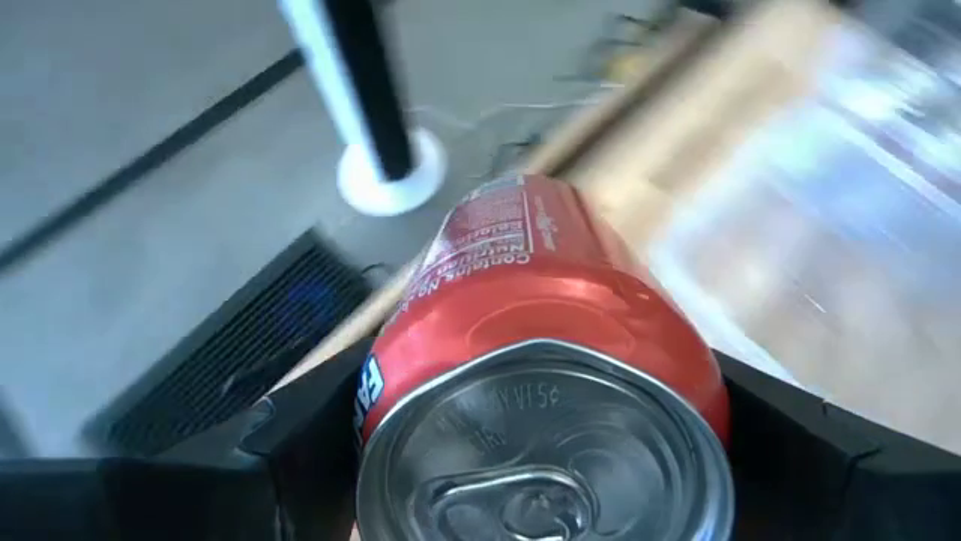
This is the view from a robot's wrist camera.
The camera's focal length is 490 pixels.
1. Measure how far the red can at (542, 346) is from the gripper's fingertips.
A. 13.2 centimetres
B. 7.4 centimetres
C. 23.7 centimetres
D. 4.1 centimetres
D.
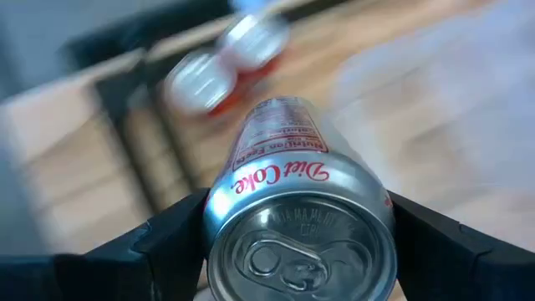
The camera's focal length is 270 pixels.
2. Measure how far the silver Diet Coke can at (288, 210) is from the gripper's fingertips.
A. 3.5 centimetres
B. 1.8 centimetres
A.
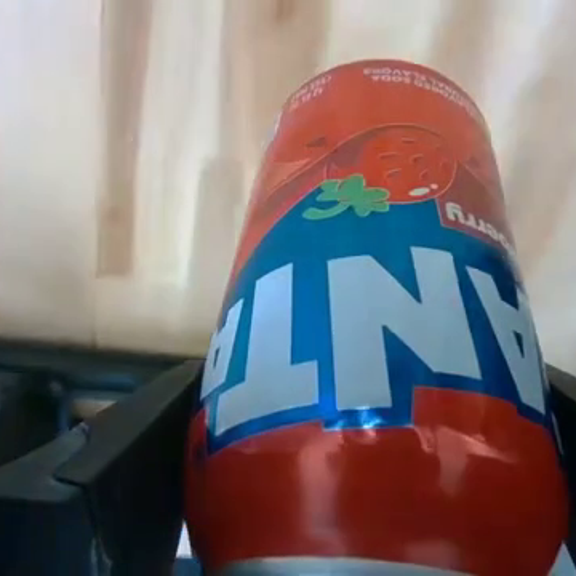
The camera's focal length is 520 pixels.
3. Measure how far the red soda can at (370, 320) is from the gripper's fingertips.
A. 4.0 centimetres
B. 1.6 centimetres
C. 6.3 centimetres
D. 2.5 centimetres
A.
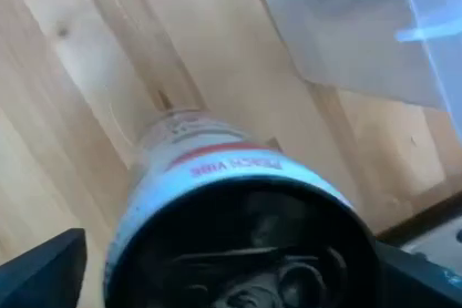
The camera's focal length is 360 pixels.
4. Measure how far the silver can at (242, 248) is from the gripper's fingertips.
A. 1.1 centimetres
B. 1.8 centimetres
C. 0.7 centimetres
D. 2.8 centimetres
D.
